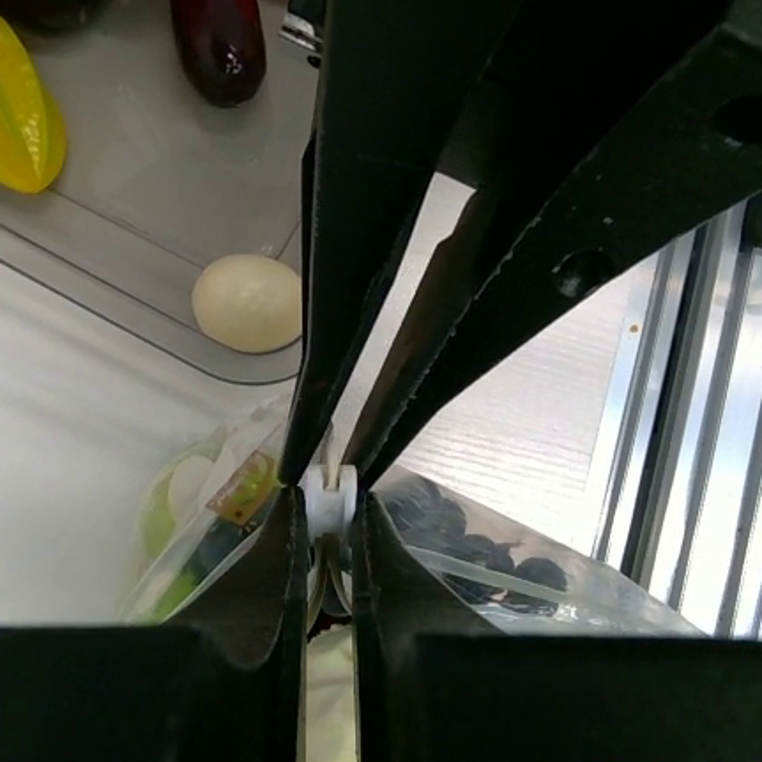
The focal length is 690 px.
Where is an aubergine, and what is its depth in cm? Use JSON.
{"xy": [216, 25], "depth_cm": 34.4}
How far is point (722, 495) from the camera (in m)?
0.366
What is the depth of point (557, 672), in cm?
3.6
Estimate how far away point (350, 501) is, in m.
0.132
